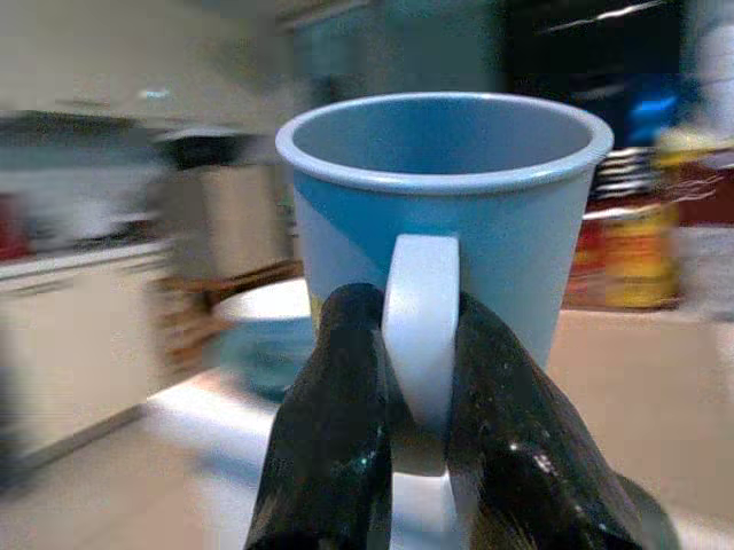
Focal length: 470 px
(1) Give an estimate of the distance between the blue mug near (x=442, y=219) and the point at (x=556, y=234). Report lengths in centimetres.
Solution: 3.0 cm
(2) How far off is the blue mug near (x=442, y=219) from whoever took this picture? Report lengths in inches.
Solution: 3.5 in
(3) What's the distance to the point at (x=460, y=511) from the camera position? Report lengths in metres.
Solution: 0.066 m
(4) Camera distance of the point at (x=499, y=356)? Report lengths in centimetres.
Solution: 6.6 cm
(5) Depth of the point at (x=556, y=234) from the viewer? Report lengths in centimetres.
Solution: 10.2 cm
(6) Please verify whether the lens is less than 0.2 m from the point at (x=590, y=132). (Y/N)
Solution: Y
